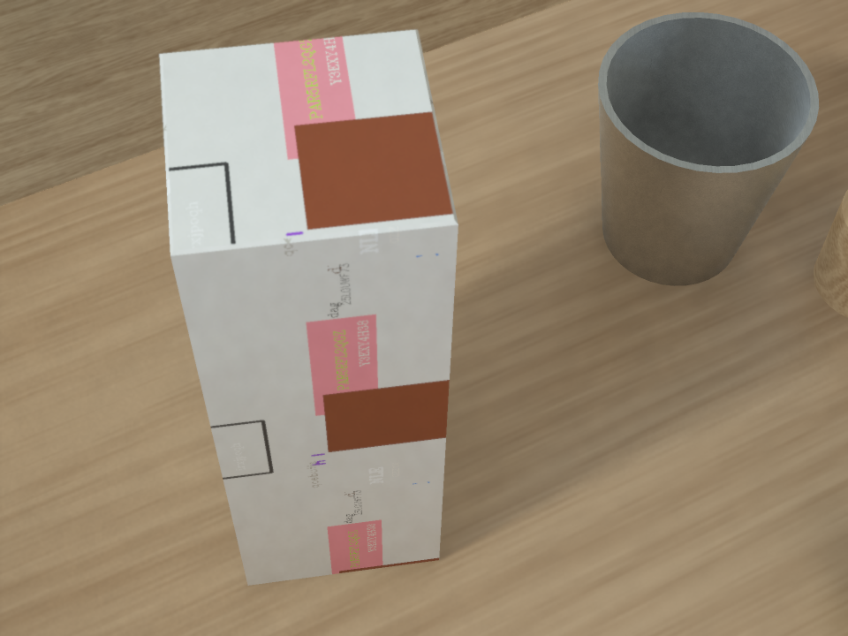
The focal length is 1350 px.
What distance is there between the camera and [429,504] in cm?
43.1

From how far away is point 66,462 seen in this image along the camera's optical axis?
48.9 cm

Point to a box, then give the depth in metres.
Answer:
(316, 292), 0.327 metres

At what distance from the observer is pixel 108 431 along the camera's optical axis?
0.50 meters

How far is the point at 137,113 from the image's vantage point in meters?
1.76

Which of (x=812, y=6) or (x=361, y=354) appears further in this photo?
(x=812, y=6)

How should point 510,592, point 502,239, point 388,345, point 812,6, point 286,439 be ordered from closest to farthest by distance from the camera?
point 388,345 < point 286,439 < point 510,592 < point 502,239 < point 812,6

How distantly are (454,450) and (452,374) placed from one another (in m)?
0.03

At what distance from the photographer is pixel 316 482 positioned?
1.337 feet

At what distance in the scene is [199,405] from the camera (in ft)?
1.65

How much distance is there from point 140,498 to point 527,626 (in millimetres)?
144

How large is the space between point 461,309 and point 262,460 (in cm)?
15.7

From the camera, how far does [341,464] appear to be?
400 mm

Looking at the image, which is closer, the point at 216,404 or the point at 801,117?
the point at 216,404

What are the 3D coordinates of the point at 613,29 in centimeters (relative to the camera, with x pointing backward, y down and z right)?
(-61.8, -13.2, 8.7)

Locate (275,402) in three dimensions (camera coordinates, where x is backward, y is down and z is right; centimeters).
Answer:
(-36.6, 2.3, -4.0)

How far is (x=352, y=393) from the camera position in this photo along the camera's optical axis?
0.37 metres

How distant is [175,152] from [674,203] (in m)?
0.22
